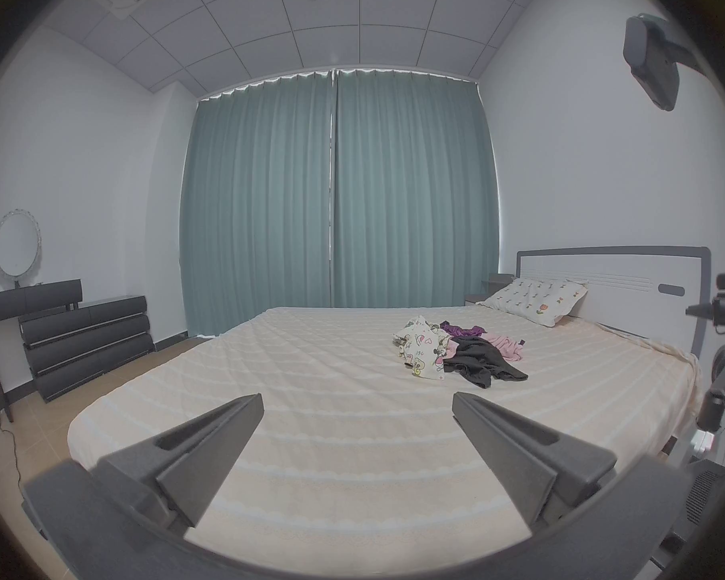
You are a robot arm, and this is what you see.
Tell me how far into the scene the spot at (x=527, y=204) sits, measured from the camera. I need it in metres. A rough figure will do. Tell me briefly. The camera is 1.4m from the spot at (x=527, y=204).
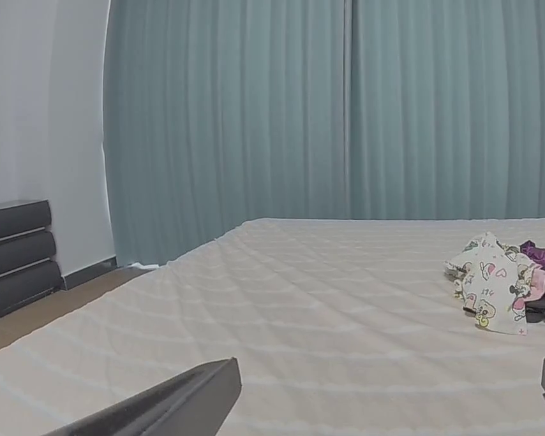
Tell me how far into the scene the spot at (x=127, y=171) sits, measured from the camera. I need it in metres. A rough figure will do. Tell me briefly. The camera is 2.3m from the spot at (x=127, y=171).
